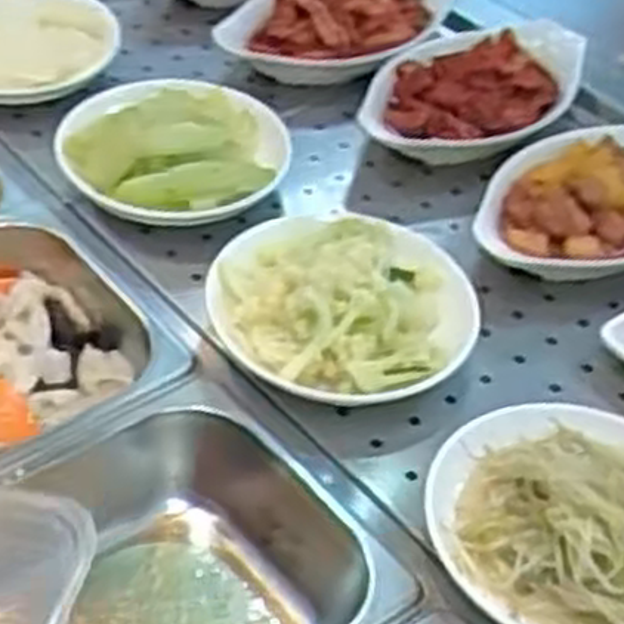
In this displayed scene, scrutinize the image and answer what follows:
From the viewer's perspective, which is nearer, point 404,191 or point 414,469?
point 414,469

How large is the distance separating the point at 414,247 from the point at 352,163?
0.120 m

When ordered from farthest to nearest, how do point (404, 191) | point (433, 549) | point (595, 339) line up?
point (404, 191)
point (595, 339)
point (433, 549)

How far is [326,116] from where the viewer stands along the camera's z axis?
2.715 ft

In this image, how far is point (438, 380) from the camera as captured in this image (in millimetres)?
617

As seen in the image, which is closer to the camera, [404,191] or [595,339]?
[595,339]

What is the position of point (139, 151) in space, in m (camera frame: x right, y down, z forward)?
(-0.107, -0.100, 0.726)

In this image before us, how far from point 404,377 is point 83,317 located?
197 mm

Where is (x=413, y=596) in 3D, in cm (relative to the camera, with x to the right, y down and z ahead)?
(4.6, 13.1, 54.2)

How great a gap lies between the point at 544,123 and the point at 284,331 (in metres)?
0.285

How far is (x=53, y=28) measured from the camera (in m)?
0.825

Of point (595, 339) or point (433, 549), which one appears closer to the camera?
point (433, 549)

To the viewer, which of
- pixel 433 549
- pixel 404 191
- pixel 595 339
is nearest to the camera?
pixel 433 549

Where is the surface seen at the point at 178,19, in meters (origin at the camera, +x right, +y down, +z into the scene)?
(-0.104, -0.225, 0.912)

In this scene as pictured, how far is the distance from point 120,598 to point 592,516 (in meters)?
0.234

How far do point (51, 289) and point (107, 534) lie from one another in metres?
0.164

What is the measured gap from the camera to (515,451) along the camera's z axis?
1.918 feet

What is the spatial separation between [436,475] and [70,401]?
0.215 metres

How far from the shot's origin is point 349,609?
54.3 cm

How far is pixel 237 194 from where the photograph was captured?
71.0 cm

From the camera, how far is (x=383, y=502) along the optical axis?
22.97 inches

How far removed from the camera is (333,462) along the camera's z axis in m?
0.605

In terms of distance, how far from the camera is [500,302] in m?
0.703
